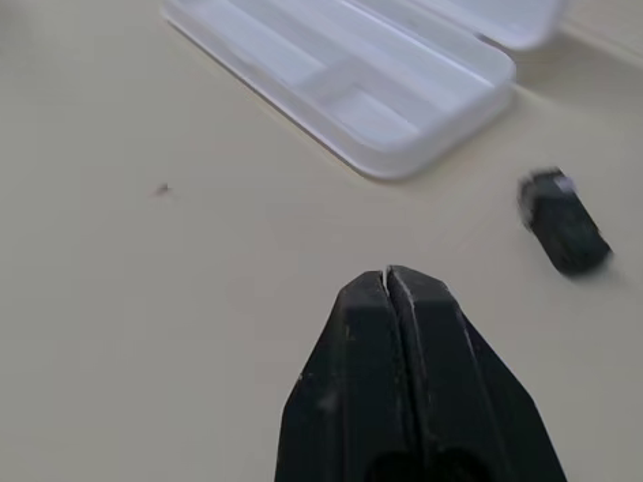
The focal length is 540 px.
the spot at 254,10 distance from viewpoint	0.315 meters
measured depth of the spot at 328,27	0.301 meters
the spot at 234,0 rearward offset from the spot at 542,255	0.115 meters
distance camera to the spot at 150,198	0.230 meters
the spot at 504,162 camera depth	0.238 meters
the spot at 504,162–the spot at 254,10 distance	0.177 meters
